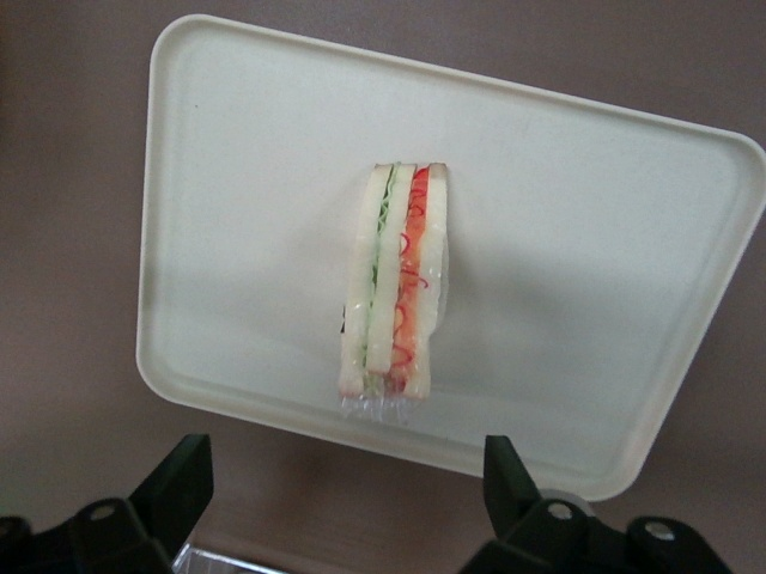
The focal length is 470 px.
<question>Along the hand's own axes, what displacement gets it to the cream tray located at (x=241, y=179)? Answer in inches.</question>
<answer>left by 3, then up by 4, then forward by 6</answer>
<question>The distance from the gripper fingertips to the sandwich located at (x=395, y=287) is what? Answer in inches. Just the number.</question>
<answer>4</answer>
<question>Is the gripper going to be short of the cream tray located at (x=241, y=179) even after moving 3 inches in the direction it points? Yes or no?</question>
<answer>yes</answer>
